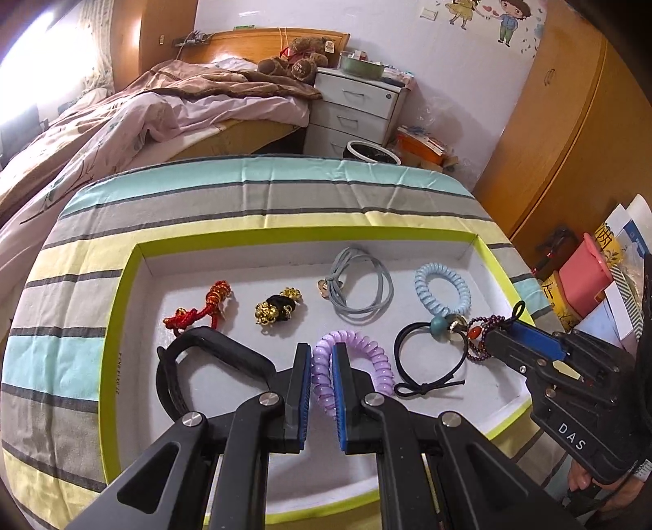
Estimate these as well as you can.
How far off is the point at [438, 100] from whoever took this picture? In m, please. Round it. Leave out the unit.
1.03
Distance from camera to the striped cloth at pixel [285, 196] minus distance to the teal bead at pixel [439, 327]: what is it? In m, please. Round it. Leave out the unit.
0.07
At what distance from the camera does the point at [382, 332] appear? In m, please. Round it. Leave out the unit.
0.16
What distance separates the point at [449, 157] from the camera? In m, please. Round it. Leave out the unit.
1.20
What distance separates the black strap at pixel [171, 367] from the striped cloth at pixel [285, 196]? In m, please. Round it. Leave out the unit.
0.18
